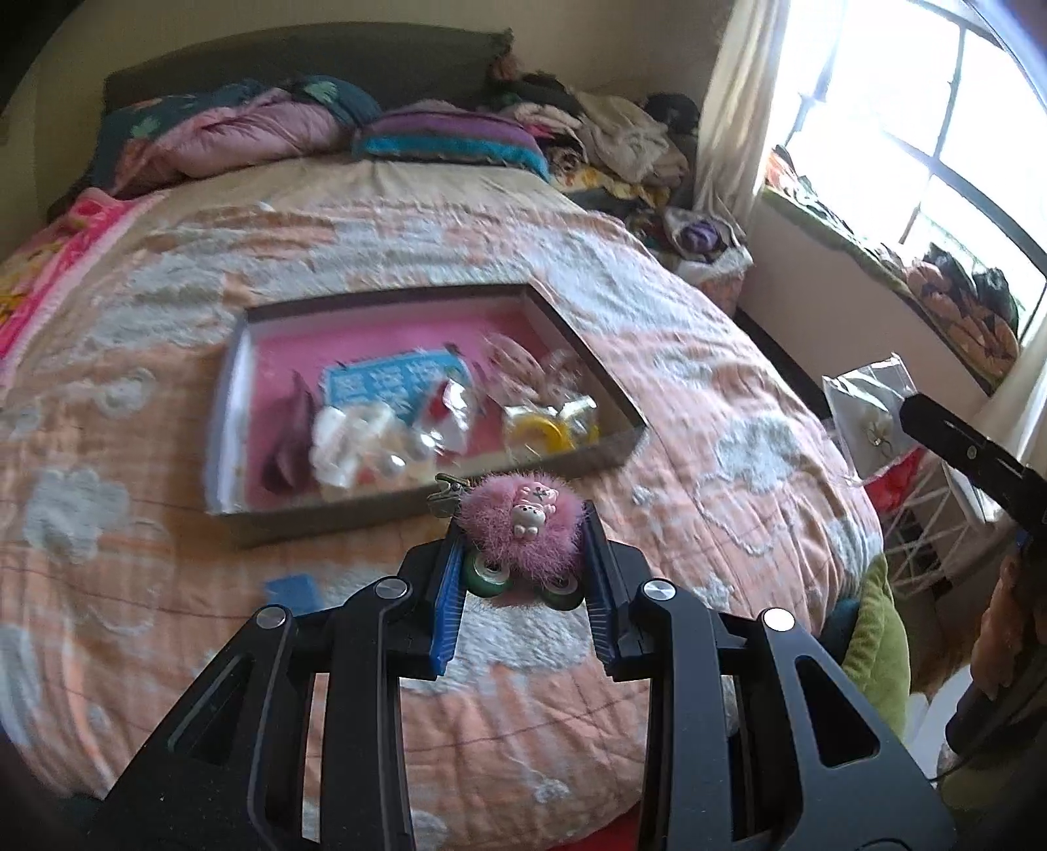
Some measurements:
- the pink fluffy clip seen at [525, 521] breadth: 3.1 cm
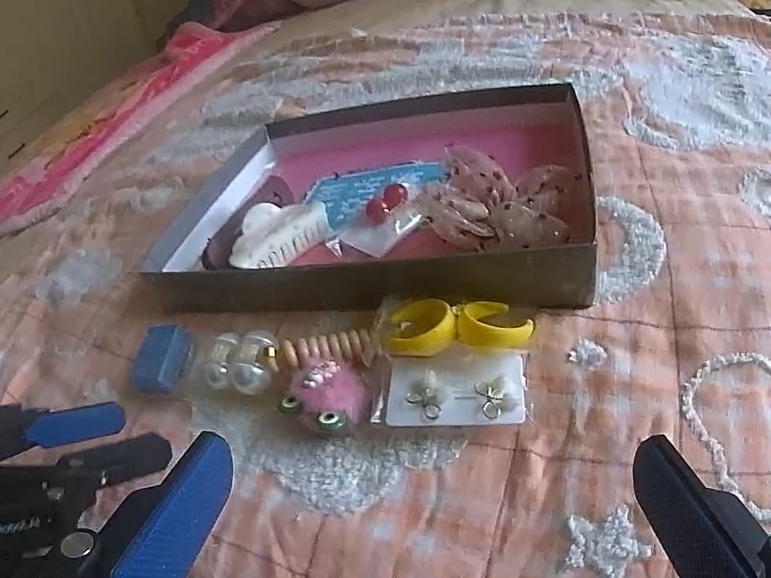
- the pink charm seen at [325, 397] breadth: 4.0 cm
